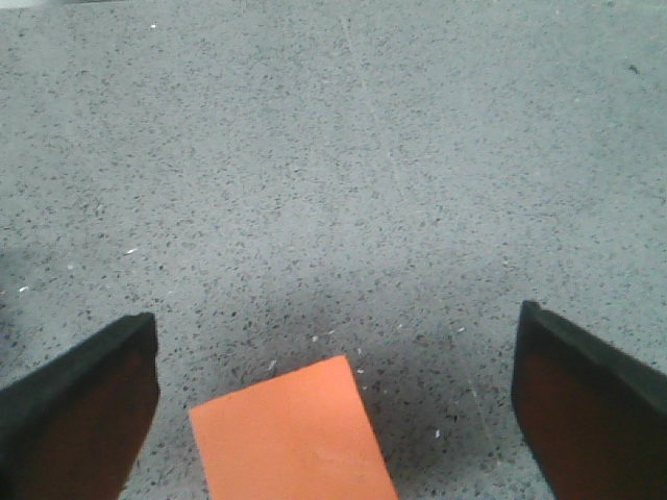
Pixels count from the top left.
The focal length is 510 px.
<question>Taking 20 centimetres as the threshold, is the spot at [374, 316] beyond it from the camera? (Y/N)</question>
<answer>Y</answer>
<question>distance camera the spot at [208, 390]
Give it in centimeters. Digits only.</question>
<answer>23.9</answer>
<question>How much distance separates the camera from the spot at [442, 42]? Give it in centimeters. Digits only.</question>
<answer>37.5</answer>
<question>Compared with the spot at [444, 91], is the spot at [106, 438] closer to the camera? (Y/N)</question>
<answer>Y</answer>
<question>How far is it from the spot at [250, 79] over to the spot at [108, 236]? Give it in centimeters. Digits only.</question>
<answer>13.7</answer>
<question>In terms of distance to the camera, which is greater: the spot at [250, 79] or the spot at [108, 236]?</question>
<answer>spot at [250, 79]</answer>
